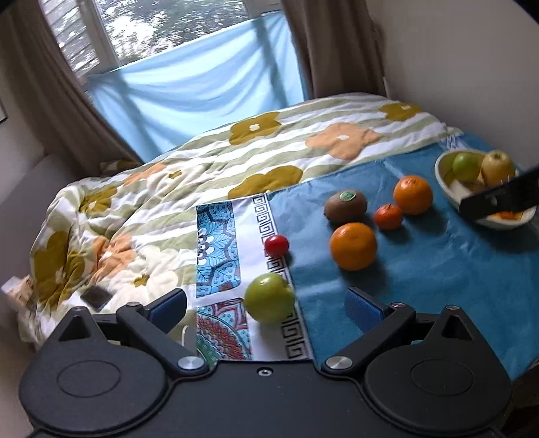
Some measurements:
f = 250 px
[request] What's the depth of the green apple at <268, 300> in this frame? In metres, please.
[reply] 0.255 metres
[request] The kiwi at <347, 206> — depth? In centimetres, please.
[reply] 33.9 centimetres
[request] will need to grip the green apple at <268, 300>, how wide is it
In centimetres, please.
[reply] 5.1 centimetres
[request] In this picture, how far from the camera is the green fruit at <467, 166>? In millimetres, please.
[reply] 309 millimetres
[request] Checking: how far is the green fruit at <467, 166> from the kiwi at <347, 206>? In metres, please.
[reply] 0.237 metres
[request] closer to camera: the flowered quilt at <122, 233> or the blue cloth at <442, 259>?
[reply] the blue cloth
